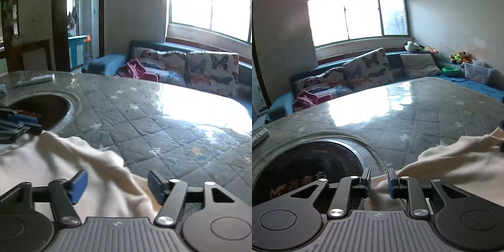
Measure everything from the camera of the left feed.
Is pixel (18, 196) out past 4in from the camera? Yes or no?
no
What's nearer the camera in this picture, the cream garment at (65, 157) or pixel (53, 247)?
pixel (53, 247)
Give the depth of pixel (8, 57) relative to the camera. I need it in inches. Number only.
83.3
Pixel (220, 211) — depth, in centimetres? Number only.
5.5
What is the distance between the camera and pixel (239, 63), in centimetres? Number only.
145.9
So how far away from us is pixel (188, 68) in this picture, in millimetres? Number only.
1607
